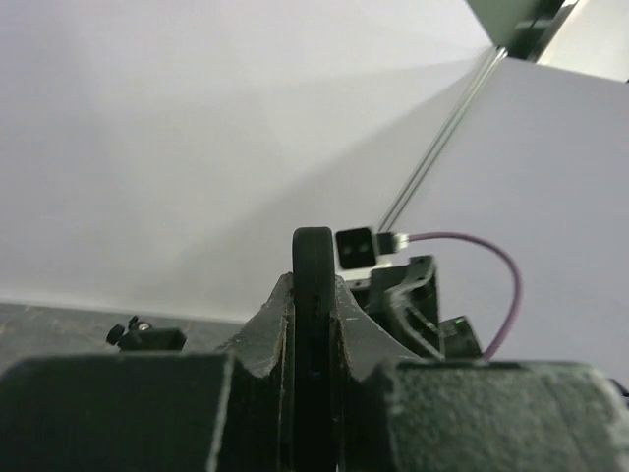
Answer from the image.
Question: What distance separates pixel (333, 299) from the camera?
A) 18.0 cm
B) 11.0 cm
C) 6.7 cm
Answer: B

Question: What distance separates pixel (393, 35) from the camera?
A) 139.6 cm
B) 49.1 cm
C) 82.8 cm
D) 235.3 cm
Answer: C

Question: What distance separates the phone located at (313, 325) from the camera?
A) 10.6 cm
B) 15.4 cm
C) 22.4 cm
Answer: A

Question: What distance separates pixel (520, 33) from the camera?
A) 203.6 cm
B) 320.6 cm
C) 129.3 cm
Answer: C

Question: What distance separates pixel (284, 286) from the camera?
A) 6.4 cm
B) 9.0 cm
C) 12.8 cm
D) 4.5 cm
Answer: C

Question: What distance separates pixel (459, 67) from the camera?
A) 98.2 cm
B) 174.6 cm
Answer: A

